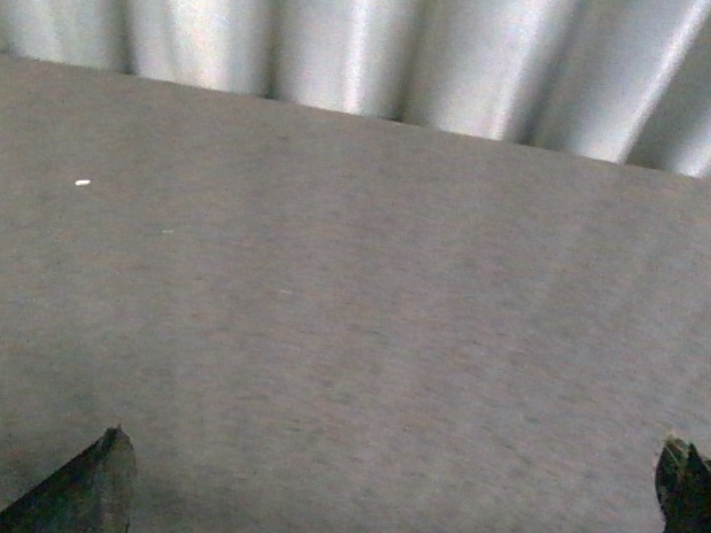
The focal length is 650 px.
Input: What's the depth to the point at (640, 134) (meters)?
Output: 0.641 m.
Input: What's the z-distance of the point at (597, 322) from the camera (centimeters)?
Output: 46.0 cm.
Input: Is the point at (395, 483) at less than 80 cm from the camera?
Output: Yes.
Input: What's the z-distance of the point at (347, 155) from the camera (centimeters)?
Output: 56.7 cm.
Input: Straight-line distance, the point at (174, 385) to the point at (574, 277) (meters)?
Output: 0.306 m.
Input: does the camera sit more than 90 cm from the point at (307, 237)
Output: No.
